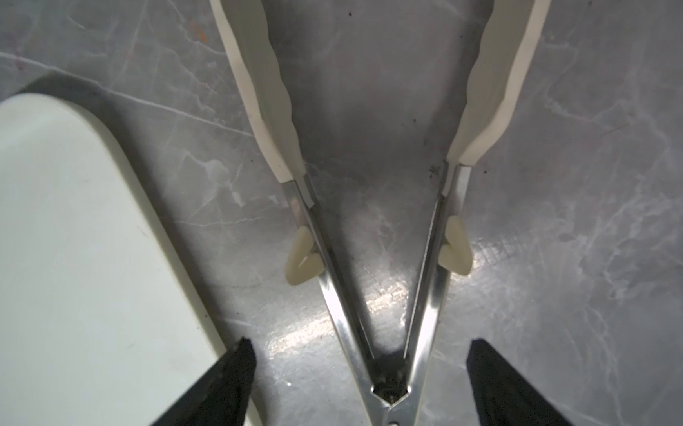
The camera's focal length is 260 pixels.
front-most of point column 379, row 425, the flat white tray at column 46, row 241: point column 379, row 425
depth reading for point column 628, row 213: 110 mm
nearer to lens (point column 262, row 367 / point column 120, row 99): point column 120, row 99
